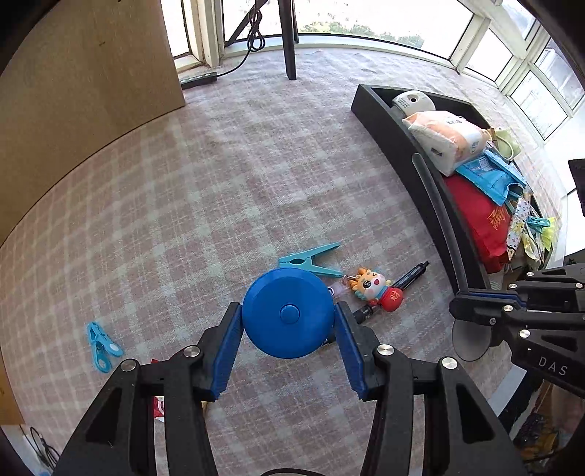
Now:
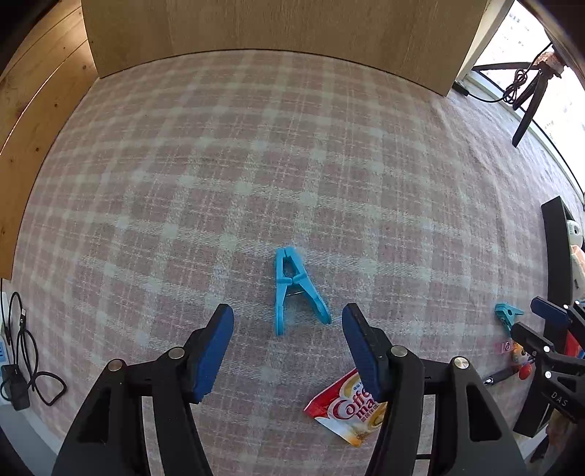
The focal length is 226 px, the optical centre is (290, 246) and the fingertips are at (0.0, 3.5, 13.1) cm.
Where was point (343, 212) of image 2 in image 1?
[108, 283]
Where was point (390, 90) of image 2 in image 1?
[130, 150]
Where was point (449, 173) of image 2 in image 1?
[177, 186]
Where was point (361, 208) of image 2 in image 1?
[115, 273]
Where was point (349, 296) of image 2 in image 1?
[128, 333]
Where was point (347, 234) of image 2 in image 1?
[113, 295]
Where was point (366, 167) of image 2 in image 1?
[112, 240]
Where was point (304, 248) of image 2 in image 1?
[100, 318]
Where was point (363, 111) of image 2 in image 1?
[110, 192]
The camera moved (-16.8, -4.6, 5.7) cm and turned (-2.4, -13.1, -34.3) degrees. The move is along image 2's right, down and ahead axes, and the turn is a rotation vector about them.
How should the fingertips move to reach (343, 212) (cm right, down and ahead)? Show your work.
In image 1: (108, 283)
Lens distortion: too large to triangulate
Depth by eye ~ 15.2 cm
Right of the camera = (x - centre x) * depth / focal length = (343 - 290) * 15.2 / 226 = 3.6 cm
Down from the camera = (y - centre y) * depth / focal length = (212 - 246) * 15.2 / 226 = -2.3 cm
Offset = (right, down, depth) - fingertips = (3.6, -2.3, 15.2) - (0.0, 3.5, 13.1) = (3.6, -5.8, 2.1) cm
Would the fingertips close on that exact spot? no
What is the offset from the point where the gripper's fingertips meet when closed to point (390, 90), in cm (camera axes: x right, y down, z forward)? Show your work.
In image 1: (130, 150)
Lens distortion: too large to triangulate
Depth by eye ~ 19.8 cm
Right of the camera ~ 11.7 cm
Down from the camera ~ -18.1 cm
Offset = (right, down, depth) - fingertips = (11.7, -18.1, 19.8) - (0.0, 3.5, 13.1) = (11.7, -21.6, 6.7) cm
Would the fingertips close on that exact spot? no
